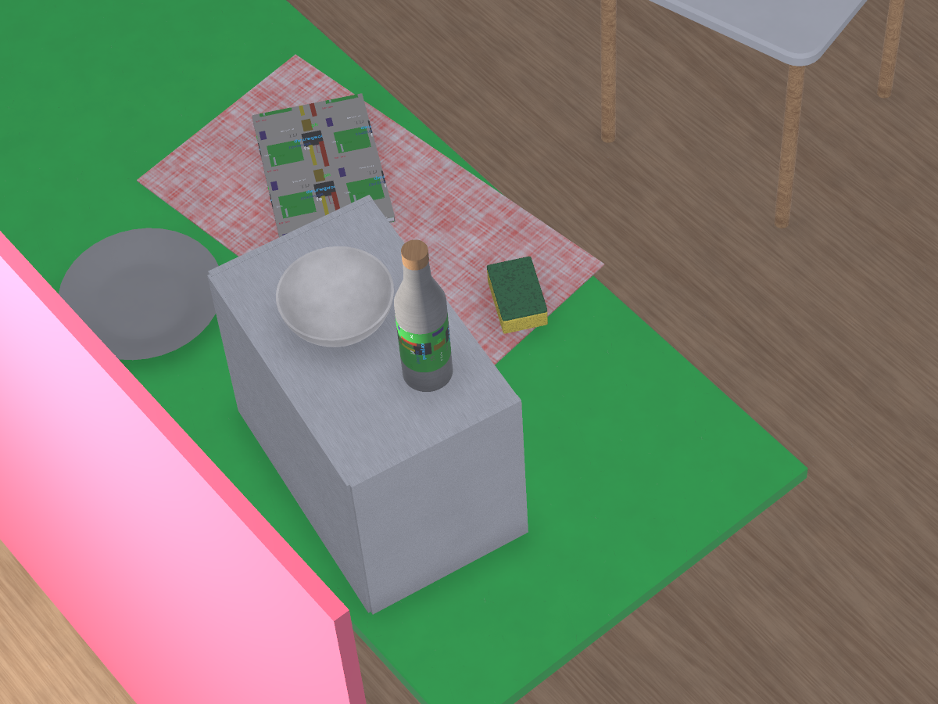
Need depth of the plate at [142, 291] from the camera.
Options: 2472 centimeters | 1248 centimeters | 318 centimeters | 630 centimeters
318 centimeters

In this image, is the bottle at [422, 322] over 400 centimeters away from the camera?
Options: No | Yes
No

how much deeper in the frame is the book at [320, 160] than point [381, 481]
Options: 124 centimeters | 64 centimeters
64 centimeters

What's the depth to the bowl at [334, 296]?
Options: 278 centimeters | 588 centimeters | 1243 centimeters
278 centimeters

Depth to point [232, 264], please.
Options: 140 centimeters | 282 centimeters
282 centimeters

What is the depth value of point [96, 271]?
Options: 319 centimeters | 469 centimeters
319 centimeters

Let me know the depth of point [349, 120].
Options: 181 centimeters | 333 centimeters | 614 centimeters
333 centimeters

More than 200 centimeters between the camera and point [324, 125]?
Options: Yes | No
Yes

